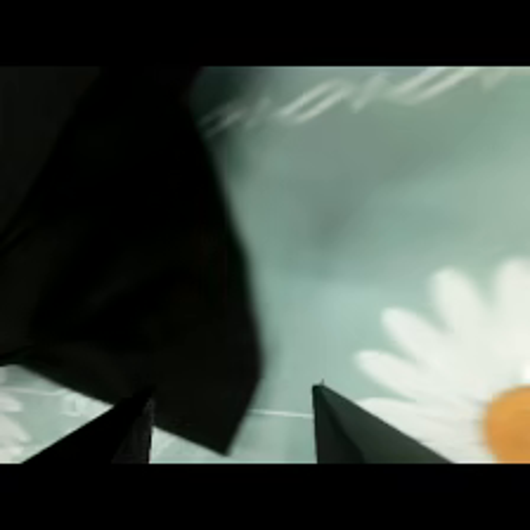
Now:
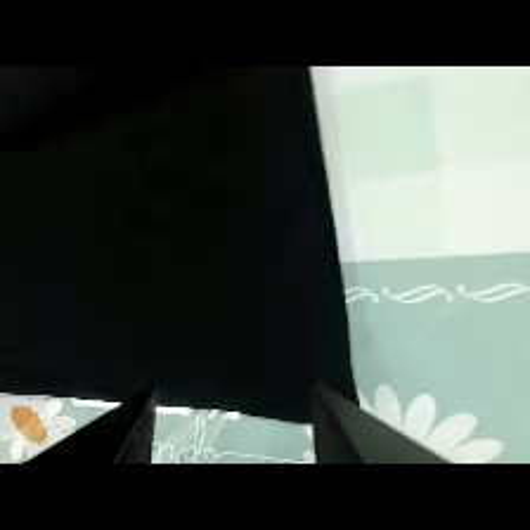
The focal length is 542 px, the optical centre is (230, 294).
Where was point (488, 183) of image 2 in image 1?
out of view
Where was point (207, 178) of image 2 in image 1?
out of view
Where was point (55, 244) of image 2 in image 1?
out of view
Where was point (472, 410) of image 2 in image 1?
out of view
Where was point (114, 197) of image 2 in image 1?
out of view
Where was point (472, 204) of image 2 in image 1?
out of view
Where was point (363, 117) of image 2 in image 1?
out of view
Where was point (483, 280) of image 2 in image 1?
out of view
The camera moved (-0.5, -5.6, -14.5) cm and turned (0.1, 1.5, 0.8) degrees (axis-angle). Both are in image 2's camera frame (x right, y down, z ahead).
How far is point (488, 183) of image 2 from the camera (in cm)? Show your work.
Same point in image 1: out of view, so can't triangulate
Depth ~ 24.6 cm
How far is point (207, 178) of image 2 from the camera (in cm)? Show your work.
Same point in image 1: out of view, so can't triangulate
Depth ~ 30.5 cm
